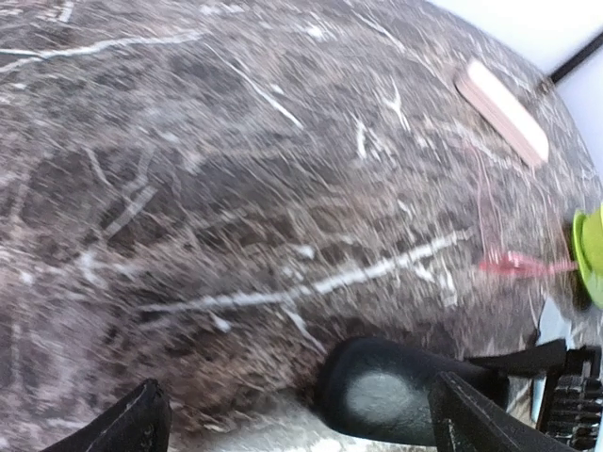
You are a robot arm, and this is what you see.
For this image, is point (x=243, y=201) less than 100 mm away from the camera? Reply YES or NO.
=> NO
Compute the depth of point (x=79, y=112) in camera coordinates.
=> 192 mm
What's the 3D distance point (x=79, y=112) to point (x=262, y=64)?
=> 158 mm
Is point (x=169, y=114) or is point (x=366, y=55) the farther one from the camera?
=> Point (x=366, y=55)
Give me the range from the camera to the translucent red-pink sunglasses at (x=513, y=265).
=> 275 mm
